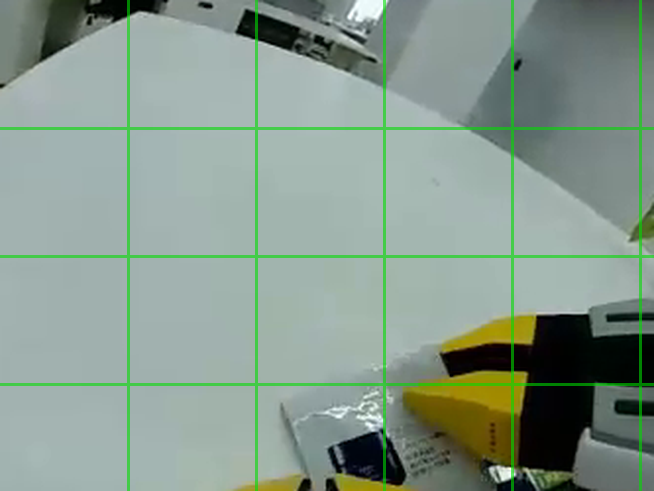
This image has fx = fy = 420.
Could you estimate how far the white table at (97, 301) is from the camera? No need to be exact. 139mm.
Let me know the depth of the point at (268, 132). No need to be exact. 353mm.
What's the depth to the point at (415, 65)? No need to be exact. 2353mm.
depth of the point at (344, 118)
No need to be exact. 509mm.
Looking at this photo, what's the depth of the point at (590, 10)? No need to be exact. 2316mm.
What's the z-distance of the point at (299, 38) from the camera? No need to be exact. 2710mm.
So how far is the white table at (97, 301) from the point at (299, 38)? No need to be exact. 2984mm.
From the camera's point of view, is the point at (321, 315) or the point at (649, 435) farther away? The point at (321, 315).
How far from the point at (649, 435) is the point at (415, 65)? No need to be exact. 2596mm.
